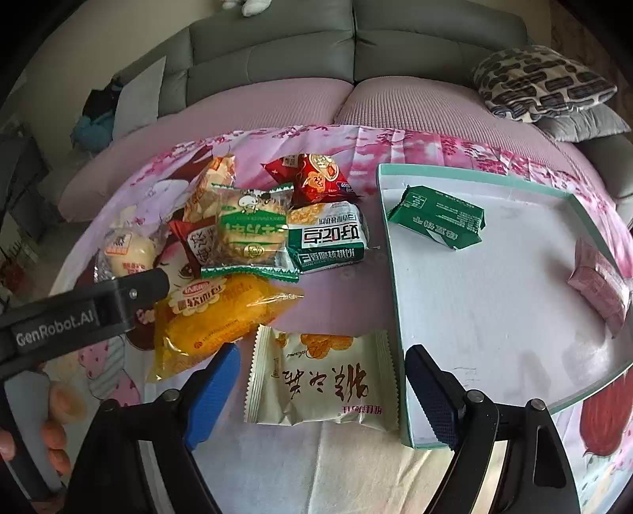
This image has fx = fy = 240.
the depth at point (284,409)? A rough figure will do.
About 125mm.

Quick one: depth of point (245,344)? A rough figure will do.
About 162mm.

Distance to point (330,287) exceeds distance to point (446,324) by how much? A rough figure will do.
About 31mm.

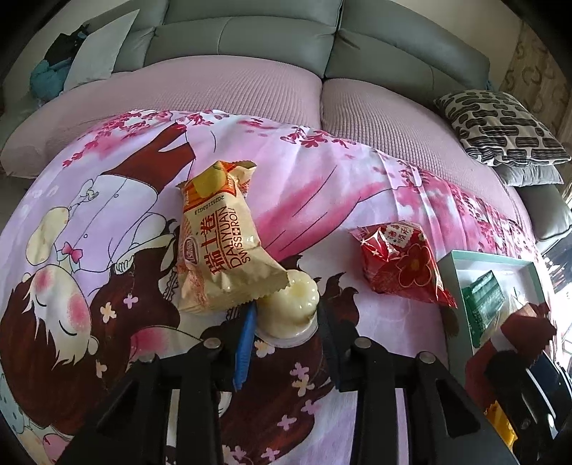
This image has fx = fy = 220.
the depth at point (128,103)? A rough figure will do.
About 294mm.

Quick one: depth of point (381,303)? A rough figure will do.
About 146mm.

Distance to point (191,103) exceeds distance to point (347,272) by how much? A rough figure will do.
About 137mm.

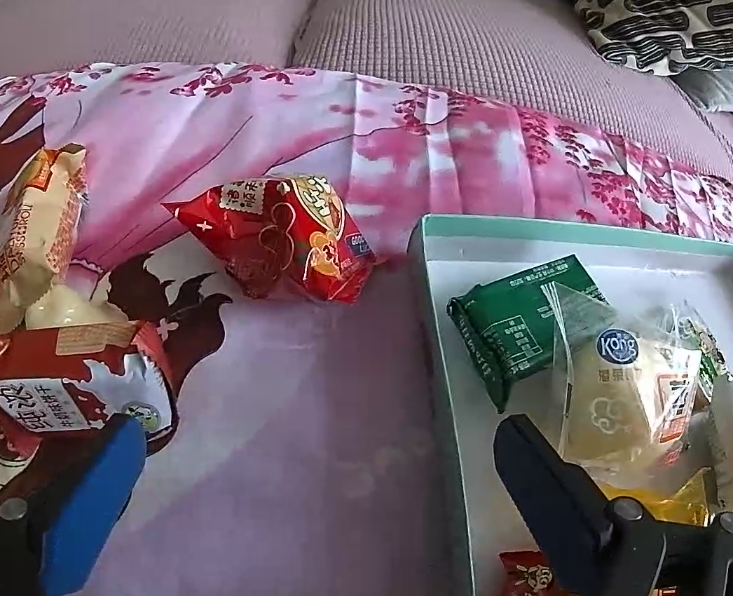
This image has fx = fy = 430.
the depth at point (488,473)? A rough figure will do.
About 155mm.

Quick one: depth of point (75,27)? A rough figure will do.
About 356mm.

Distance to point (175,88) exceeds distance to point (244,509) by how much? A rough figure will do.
About 120mm.

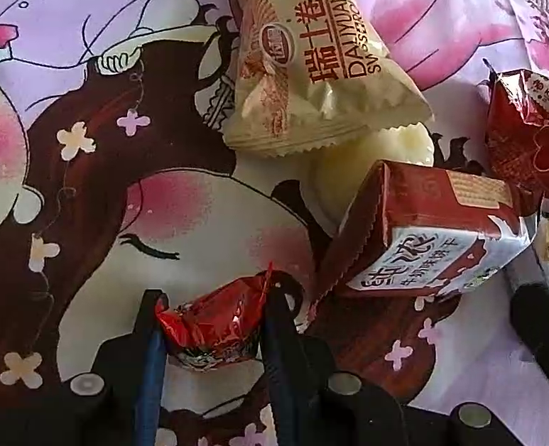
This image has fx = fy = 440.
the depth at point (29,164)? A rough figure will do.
About 126mm.

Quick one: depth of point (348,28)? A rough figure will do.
About 131mm.

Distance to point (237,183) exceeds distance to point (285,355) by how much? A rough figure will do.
About 55mm.

